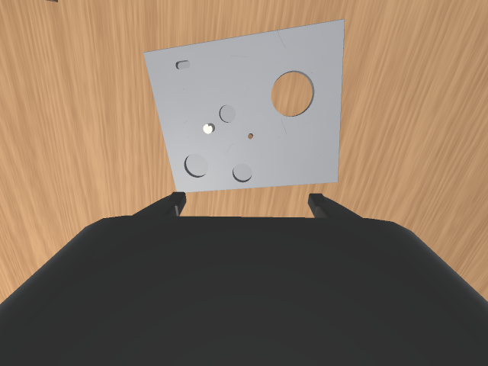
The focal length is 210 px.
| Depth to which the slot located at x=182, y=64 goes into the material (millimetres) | 5 |
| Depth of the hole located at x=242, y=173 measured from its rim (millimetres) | 7 |
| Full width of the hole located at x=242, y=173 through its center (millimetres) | 21 |
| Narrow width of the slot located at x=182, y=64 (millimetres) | 6 |
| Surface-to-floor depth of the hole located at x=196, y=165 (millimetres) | 6 |
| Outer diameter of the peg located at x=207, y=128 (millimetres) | 9 |
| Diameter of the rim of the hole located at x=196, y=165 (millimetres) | 26 |
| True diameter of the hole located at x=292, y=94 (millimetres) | 38 |
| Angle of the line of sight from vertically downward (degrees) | 21 |
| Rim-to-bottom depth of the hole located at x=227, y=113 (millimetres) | 6 |
